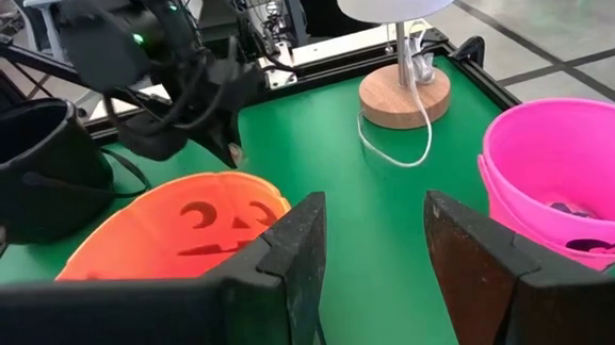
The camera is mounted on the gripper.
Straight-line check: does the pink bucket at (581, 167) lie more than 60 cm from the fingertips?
No.

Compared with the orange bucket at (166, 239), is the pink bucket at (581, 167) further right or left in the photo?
Right.

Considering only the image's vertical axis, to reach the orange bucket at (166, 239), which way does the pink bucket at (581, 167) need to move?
Down.

